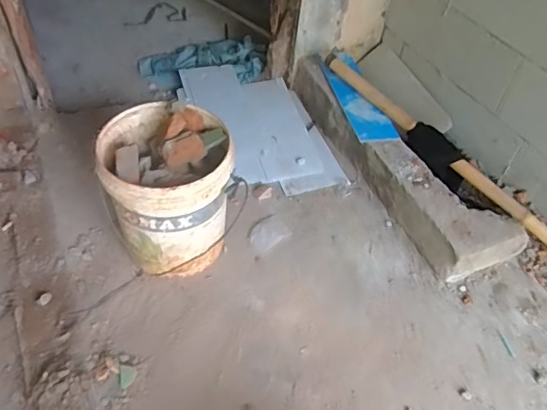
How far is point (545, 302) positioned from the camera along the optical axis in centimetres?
129.2

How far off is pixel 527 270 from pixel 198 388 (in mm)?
939

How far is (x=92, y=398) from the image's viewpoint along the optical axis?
1.028 metres

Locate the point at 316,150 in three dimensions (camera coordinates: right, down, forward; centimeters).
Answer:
(14.6, -18.3, 164.6)

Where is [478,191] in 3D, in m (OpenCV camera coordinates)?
(0.622, -0.040, 1.481)

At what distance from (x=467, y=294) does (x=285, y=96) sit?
95.8 cm

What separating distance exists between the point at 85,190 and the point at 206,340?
61.1 centimetres

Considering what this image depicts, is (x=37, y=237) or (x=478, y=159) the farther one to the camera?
(x=478, y=159)

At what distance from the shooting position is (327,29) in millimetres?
1759

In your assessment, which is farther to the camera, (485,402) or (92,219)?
(92,219)

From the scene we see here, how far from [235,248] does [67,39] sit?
133.5 cm

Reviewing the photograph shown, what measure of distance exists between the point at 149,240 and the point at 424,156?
2.870ft

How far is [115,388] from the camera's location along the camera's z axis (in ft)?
3.484

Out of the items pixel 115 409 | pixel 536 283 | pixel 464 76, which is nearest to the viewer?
pixel 115 409

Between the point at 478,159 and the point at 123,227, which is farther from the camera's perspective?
the point at 478,159

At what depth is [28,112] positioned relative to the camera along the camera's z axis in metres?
1.491

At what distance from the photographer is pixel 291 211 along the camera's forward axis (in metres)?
1.465

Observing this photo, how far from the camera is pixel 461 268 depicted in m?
1.285

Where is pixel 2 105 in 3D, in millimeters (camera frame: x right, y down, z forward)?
(-794, -291, 1427)

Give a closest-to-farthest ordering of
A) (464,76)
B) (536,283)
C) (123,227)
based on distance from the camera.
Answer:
(123,227), (536,283), (464,76)

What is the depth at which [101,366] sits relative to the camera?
3.565 ft

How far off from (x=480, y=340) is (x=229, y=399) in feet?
2.080

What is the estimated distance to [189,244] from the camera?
3.899 feet
